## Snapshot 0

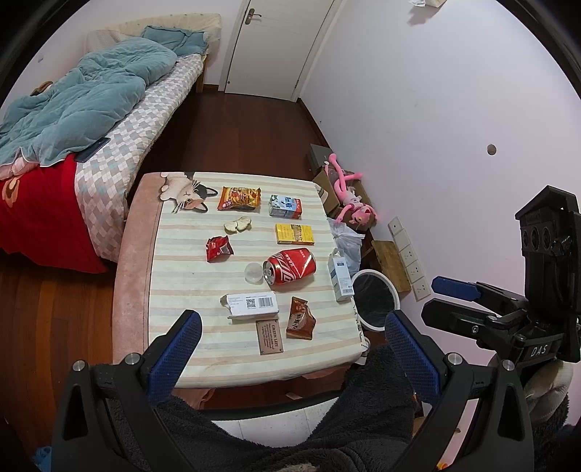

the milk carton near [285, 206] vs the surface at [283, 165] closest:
The milk carton near [285, 206].
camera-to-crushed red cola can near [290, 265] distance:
486 mm.
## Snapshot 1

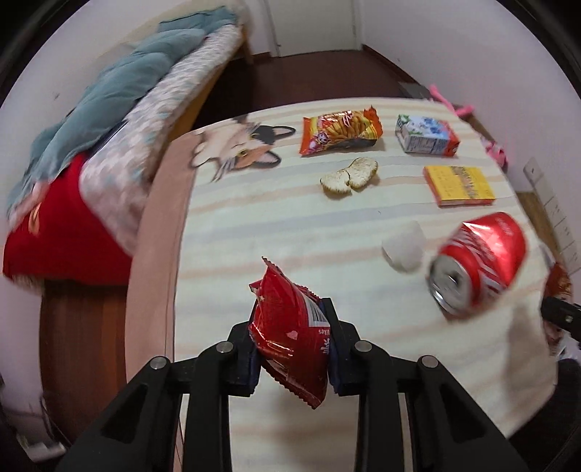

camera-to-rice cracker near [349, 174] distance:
242 mm.
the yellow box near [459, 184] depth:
206 mm.
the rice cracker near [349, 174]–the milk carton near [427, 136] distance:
122 mm.
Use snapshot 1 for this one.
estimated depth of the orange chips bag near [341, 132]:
242 mm.
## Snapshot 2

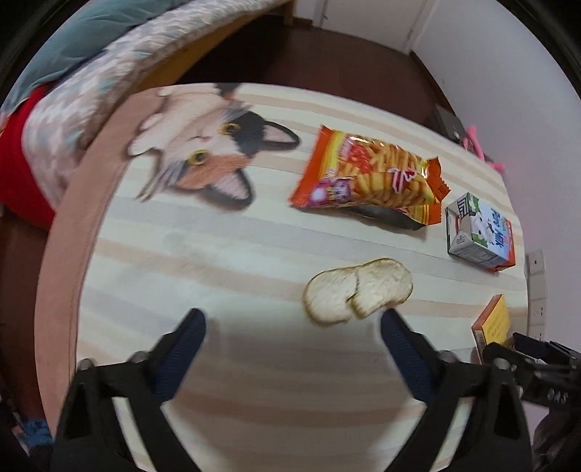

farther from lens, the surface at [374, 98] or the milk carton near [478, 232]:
The surface at [374, 98].
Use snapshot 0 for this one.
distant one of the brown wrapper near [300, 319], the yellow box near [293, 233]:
The yellow box.
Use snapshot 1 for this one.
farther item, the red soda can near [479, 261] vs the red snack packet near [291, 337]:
The red soda can.
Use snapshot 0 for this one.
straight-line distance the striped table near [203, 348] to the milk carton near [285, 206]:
405 mm.
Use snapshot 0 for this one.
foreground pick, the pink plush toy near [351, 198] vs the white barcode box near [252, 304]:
The white barcode box.
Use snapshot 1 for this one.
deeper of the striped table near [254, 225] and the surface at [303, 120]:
The surface at [303, 120].
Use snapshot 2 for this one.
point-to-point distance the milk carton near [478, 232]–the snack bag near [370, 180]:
106 mm.
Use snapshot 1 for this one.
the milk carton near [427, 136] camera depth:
221 mm.
